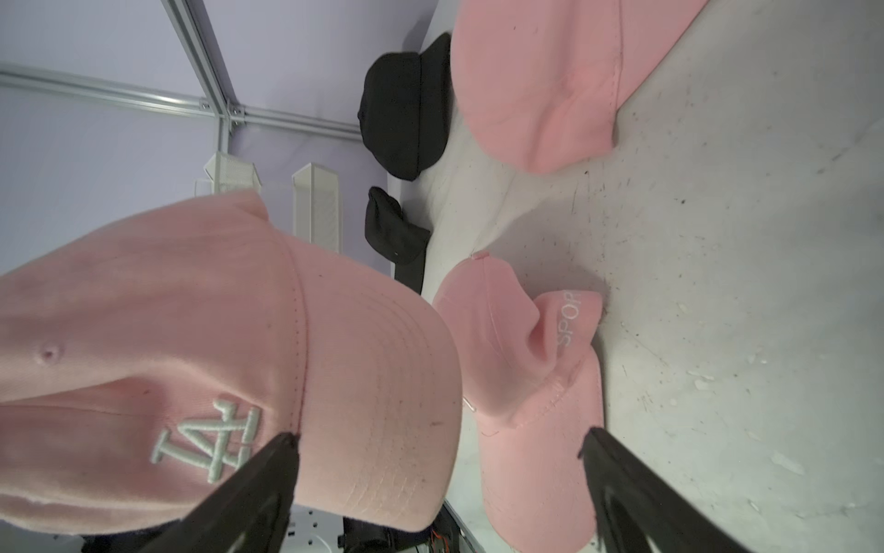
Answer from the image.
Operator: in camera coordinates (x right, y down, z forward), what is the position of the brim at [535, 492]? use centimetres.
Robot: (7.8, 16.1, 24.2)
